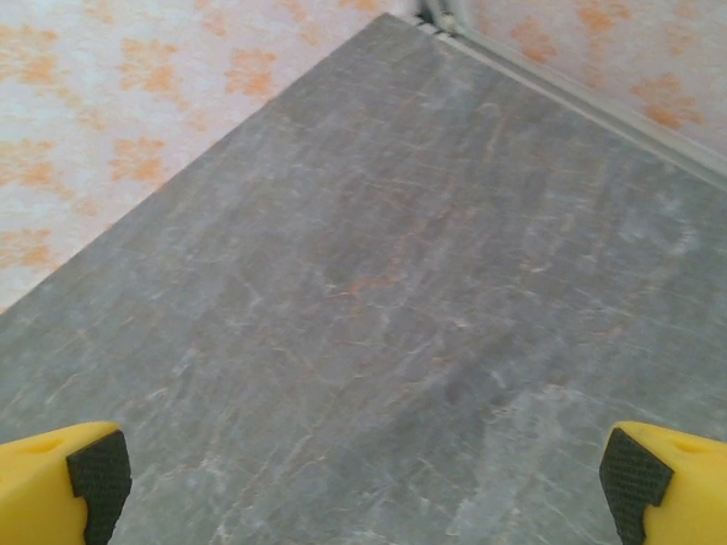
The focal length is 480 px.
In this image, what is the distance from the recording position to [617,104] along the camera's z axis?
1.255 ft

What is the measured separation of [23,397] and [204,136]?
0.962ft

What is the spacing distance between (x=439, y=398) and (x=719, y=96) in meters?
0.27

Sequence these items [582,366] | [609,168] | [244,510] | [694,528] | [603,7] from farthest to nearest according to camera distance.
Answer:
[603,7]
[609,168]
[244,510]
[582,366]
[694,528]

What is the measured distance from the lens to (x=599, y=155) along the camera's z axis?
1.060 feet

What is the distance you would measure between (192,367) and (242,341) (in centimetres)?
4.5

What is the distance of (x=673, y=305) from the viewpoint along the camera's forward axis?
260mm

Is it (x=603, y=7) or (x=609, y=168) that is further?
(x=603, y=7)

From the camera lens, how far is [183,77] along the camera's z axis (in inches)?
17.60

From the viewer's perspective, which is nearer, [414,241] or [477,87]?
[414,241]

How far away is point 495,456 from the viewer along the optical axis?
0.26 metres

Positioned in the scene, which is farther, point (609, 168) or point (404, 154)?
point (404, 154)

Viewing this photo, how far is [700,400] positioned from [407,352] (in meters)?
0.15

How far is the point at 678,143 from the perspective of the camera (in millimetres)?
309

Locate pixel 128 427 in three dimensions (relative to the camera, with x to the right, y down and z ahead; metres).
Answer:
(-0.176, 0.116, 0.359)

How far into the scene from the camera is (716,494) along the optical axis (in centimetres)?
6.5

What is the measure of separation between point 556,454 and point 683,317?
10.0cm

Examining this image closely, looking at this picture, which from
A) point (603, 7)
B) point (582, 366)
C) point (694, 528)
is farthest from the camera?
point (603, 7)

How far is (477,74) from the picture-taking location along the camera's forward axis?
406mm

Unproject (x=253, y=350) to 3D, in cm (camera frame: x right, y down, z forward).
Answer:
(-8.0, 5.7, 35.1)

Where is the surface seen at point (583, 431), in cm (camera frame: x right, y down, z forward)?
(11.3, 8.2, 24.7)

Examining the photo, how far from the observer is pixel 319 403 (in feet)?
1.02
